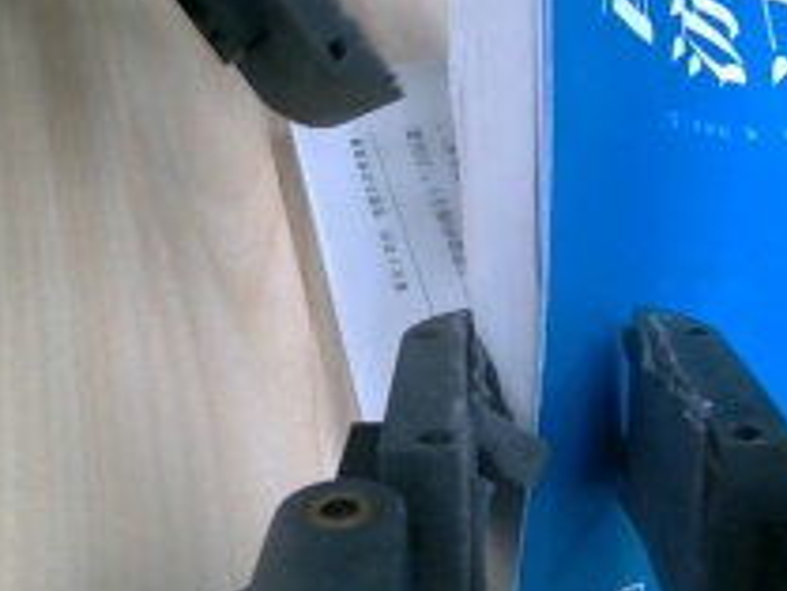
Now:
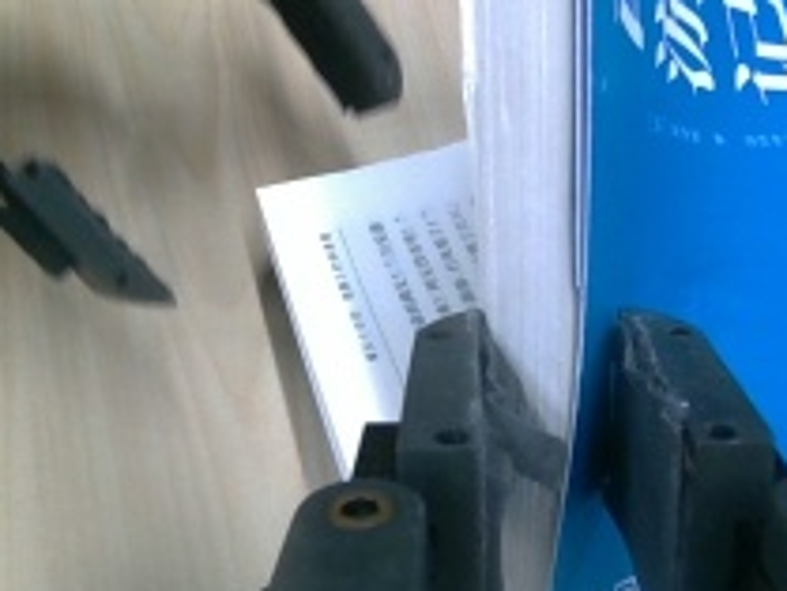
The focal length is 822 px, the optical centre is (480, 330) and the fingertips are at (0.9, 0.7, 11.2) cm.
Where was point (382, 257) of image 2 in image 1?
[419, 169]
